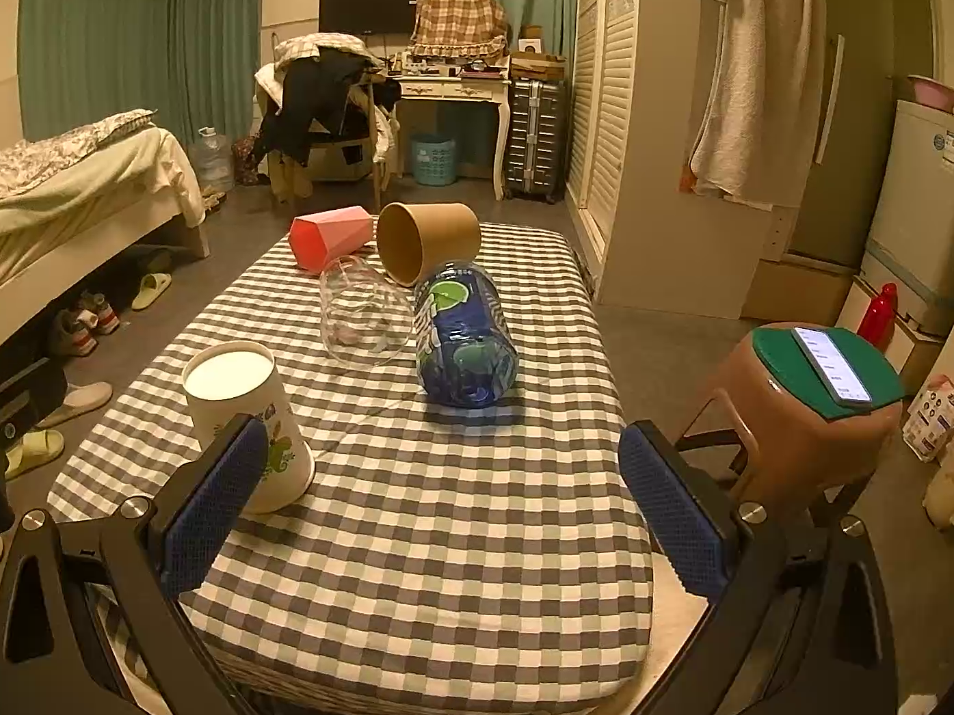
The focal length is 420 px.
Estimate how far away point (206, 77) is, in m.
2.762
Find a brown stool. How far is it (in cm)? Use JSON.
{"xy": [785, 429], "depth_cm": 34.9}
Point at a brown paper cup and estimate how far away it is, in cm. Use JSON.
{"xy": [439, 222], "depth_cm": 42.7}
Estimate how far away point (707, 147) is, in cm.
106.1
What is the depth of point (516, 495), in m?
0.226
